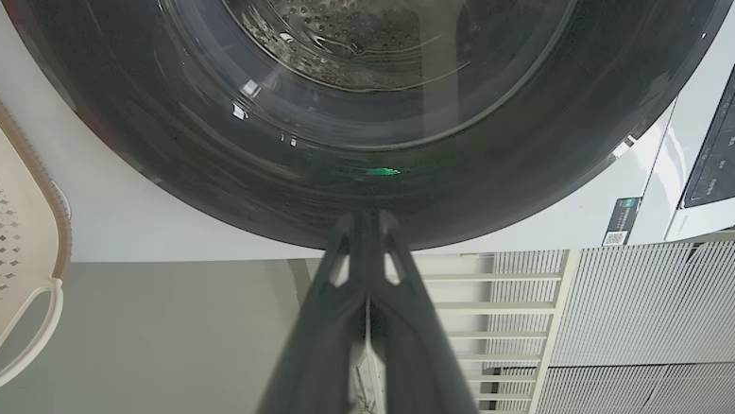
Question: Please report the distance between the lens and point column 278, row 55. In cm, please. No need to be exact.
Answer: 40 centimeters

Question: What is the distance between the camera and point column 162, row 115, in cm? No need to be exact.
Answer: 39 centimeters

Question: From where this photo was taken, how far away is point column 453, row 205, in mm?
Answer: 426 millimeters

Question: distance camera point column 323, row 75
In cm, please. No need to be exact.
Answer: 41 centimeters

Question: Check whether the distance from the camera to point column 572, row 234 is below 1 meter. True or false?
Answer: true

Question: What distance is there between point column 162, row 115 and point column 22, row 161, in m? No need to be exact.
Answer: 0.17 meters

